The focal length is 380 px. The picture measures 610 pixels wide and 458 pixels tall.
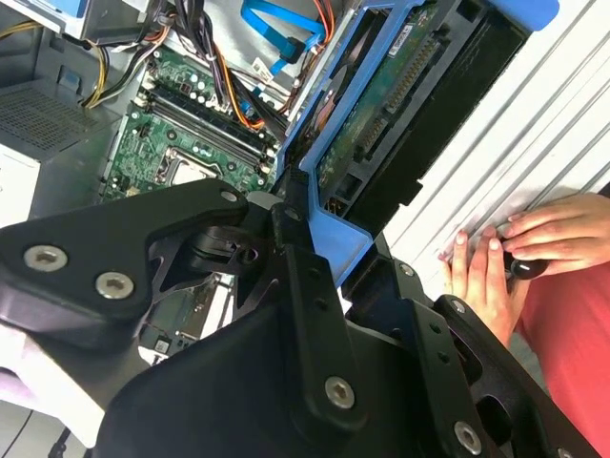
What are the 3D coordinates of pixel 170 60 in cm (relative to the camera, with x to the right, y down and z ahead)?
(-14.0, -17.3, 39.2)

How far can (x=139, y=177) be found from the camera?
457 millimetres

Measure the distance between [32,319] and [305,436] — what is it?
50 mm

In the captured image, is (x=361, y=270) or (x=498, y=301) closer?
(x=361, y=270)

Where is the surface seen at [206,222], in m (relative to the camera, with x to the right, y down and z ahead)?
(-0.026, -0.001, 0.101)

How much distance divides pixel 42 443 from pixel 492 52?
1896mm

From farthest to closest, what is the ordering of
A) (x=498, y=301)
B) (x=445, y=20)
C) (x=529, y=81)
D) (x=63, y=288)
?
1. (x=498, y=301)
2. (x=529, y=81)
3. (x=445, y=20)
4. (x=63, y=288)

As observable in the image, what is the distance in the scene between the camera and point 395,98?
11.3cm

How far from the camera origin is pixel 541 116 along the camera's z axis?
42.9 centimetres

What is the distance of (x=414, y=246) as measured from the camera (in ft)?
1.704

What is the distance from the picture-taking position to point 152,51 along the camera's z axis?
0.384 meters

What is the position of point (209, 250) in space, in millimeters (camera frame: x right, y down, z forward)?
(-27, 7, 110)

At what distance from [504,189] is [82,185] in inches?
19.83

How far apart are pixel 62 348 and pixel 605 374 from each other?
70.7 centimetres

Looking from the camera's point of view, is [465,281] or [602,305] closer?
[465,281]

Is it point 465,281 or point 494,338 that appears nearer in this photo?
point 494,338

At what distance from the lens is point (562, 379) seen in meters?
0.612

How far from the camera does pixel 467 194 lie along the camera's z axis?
47.8cm

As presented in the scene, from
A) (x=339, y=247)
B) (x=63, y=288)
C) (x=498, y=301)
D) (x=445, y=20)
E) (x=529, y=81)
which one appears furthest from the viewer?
(x=498, y=301)

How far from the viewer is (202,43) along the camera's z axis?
0.332 meters

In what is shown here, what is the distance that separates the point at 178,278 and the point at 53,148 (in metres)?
0.292

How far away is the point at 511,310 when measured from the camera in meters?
0.503

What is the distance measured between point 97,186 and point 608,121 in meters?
0.612
